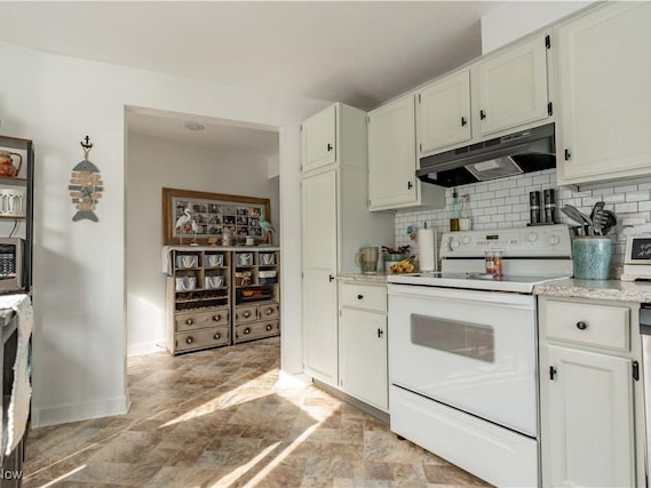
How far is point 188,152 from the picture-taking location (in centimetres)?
434

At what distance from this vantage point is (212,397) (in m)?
2.67

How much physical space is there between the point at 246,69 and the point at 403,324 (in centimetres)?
216

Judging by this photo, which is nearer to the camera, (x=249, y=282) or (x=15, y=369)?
(x=15, y=369)

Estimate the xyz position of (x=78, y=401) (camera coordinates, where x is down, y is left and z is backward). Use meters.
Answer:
(1.06, 1.66, -2.33)

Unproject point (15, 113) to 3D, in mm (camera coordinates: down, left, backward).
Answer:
(-834, 1982, -2217)

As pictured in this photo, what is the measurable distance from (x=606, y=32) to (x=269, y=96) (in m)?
2.28

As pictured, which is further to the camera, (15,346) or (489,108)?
(489,108)

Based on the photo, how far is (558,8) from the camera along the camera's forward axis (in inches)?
69.9

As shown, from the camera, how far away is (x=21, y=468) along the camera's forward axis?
166cm

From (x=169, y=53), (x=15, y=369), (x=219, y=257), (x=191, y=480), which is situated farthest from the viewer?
(x=219, y=257)

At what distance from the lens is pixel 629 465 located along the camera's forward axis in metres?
1.23

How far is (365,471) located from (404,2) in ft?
8.21

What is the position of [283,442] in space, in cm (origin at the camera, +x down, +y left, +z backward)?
(116, 25, -202)

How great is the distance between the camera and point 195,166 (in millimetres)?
4403

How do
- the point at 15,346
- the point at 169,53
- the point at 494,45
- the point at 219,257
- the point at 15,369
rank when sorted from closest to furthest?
1. the point at 15,369
2. the point at 15,346
3. the point at 494,45
4. the point at 169,53
5. the point at 219,257

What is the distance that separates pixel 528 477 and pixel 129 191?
4.22 meters

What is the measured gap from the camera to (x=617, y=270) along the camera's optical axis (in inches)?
68.4

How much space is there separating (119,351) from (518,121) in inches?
116

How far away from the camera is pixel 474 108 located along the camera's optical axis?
2084mm

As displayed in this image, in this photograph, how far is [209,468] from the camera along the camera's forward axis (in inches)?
70.4

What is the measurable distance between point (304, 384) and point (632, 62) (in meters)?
2.86

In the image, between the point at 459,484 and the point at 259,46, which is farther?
the point at 259,46
